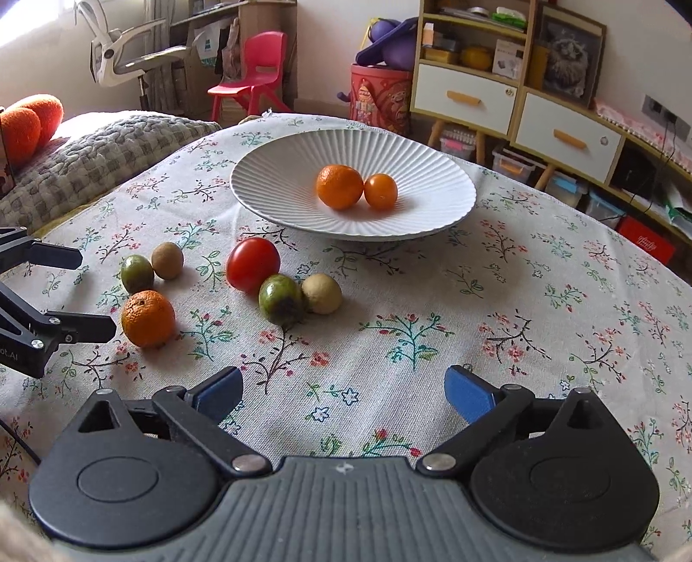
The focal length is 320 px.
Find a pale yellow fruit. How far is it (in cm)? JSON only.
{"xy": [321, 293], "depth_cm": 18.9}
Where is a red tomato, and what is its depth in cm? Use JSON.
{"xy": [252, 265], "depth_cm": 19.4}
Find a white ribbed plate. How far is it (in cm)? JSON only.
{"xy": [277, 169], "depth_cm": 28.5}
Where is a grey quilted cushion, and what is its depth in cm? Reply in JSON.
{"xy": [95, 151], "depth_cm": 31.5}
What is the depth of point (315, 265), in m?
0.230
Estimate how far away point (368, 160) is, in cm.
31.6
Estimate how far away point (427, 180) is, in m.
0.286
